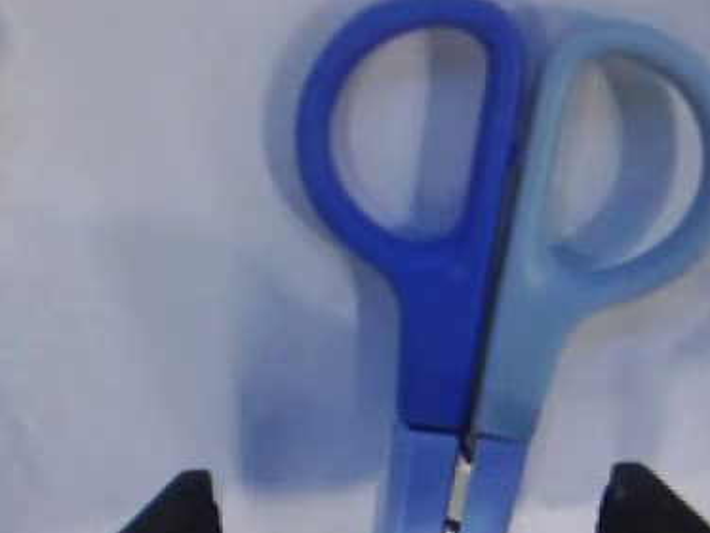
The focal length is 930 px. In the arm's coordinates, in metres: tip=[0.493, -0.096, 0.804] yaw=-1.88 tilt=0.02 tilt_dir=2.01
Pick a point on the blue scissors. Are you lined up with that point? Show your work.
Blue scissors: at (471, 372)
Spot straight below the gripper: (403, 470)
Gap right in the picture ≈ 0.009 m
Gap up in the picture ≈ 0.013 m
Picture right, in the arm's axes = (cos(yaw), sin(yaw)) = (cos(-1.88), sin(-1.88)) = (-0.304, -0.953)
Picture up, in the arm's axes = (-sin(yaw), cos(yaw)) = (0.953, -0.304)
Move = gap right × picture right + gap up × picture up = 0.009 × (-0.304, -0.953) + 0.013 × (0.953, -0.304) = (0.010, -0.013) m
Goal = tip + move = (0.493, -0.096) + (0.010, -0.013) = (0.503, -0.109) m
Length of the move = √(0.010² + (-0.013)²) = 0.016 m
Lined up (within 0.02 m)? 0.016 < 0.02, so yes
